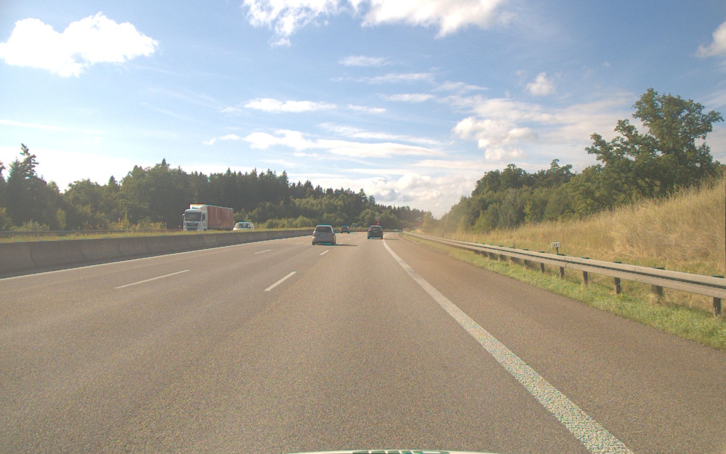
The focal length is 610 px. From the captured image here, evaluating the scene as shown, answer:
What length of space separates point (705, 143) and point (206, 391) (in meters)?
69.7

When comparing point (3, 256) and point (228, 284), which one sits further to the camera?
point (3, 256)

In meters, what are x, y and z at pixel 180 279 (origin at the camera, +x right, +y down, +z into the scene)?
(-5.20, 1.47, 16.88)

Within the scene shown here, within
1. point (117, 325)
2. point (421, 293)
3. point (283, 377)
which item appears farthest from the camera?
point (421, 293)

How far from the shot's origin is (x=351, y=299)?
1263 cm

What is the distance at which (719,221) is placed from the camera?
16.0 metres

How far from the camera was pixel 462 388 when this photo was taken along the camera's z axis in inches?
226

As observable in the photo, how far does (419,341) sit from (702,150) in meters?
61.1

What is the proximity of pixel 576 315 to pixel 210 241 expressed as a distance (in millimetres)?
34977

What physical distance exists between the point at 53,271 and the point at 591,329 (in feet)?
53.1

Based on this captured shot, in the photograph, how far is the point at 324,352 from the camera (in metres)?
7.31

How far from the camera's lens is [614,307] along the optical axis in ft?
37.5

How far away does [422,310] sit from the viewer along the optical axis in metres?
11.2

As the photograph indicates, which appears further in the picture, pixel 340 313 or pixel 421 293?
pixel 421 293

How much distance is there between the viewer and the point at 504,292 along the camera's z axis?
14.3 meters

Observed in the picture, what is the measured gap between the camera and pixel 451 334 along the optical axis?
339 inches

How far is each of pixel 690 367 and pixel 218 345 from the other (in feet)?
18.1

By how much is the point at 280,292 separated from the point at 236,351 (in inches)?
257

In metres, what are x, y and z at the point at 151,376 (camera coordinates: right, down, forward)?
(-2.17, 1.45, 6.08)

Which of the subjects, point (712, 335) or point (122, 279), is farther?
point (122, 279)

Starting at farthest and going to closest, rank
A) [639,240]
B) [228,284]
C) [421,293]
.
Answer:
[639,240] > [228,284] > [421,293]

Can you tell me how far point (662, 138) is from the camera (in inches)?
2530

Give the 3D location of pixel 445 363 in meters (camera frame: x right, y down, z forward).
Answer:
(0.85, 1.48, 6.79)
